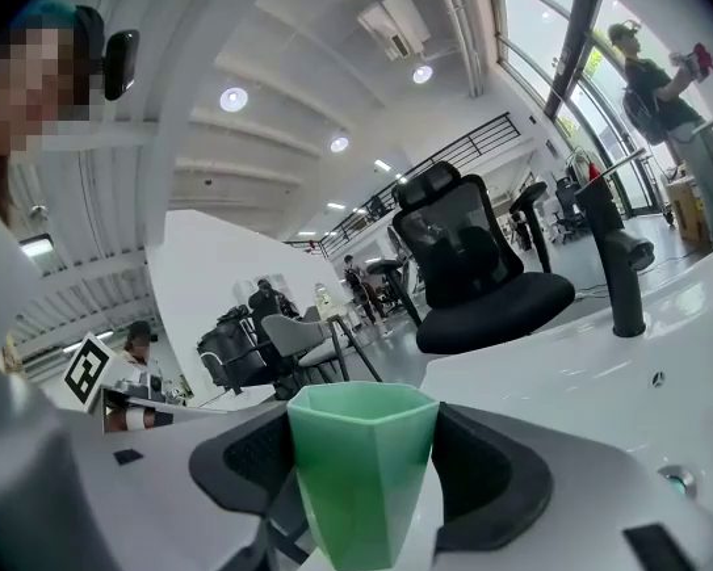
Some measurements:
Range to the spot at (x=189, y=251)?
=> Around 2.68 m.
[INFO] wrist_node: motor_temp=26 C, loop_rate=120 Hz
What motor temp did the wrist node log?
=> The wrist node logged a motor temp of 26 C.
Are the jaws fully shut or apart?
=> partly open, not fully shut
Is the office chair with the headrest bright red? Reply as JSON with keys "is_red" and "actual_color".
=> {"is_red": false, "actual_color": "black"}
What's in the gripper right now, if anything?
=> a light green cup
